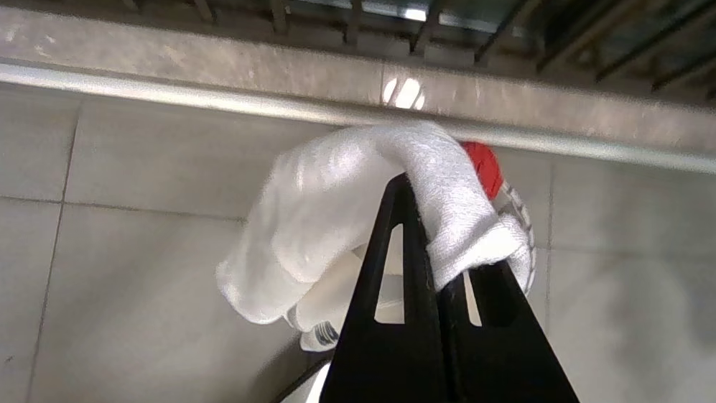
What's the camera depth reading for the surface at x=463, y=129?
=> 1029 mm
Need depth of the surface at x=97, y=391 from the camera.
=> 1107 mm
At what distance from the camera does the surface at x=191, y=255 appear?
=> 1164 mm
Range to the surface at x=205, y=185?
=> 1185 mm
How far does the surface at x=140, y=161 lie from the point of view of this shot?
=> 1183 mm
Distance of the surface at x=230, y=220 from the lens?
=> 1179 mm
